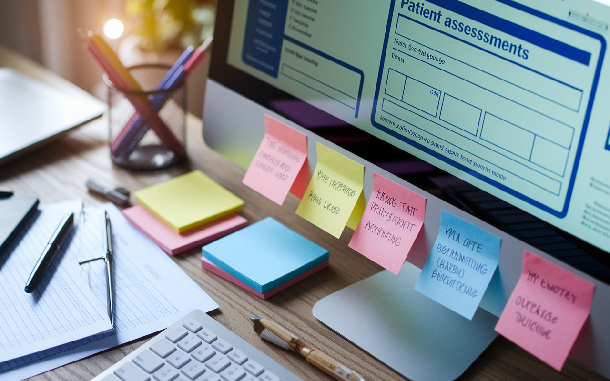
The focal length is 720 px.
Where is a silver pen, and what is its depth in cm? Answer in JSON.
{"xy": [108, 265], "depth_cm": 56.2}
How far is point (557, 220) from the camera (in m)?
0.46
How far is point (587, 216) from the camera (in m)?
0.45
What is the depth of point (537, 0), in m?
0.44
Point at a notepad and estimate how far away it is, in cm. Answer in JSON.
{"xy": [265, 255], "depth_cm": 58.1}
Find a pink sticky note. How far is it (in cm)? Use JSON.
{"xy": [183, 239], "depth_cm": 60.5}
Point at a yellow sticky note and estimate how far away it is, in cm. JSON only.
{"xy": [188, 200], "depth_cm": 64.5}
